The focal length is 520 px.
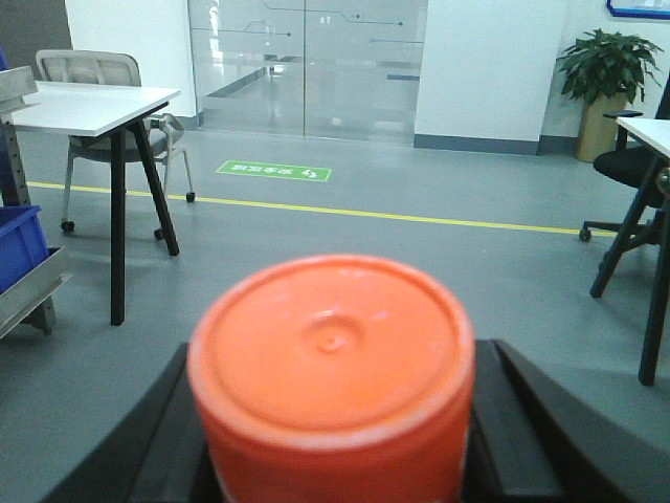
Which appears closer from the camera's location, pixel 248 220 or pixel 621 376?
pixel 621 376

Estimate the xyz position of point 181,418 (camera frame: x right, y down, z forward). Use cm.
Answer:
(-2.5, 3.0, 8.4)

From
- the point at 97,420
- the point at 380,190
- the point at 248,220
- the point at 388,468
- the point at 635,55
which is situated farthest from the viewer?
the point at 635,55

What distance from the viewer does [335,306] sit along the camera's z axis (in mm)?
85

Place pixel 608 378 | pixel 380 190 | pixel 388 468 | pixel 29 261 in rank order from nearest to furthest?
pixel 388 468 < pixel 29 261 < pixel 608 378 < pixel 380 190

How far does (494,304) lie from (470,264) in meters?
0.327

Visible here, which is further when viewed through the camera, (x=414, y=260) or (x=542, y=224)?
(x=542, y=224)

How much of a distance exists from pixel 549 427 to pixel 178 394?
0.059 meters

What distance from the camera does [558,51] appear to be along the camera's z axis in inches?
146.75

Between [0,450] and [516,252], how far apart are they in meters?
2.109

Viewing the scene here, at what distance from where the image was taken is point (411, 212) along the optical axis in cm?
288.6

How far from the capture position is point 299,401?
7.2 cm

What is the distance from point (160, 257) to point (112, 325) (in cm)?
53.1

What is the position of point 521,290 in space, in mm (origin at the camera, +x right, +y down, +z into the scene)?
(772, 236, 2160)

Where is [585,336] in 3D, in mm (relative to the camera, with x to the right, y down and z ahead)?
(898, 370, 1880)

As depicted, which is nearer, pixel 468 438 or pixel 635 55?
pixel 468 438

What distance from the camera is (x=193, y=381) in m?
0.076

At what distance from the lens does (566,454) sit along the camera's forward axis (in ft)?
0.235

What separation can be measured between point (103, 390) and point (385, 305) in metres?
1.685

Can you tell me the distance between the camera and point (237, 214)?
2799mm

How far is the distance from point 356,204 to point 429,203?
0.429 metres

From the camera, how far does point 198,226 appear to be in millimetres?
2637

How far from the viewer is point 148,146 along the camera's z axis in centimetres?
200.0
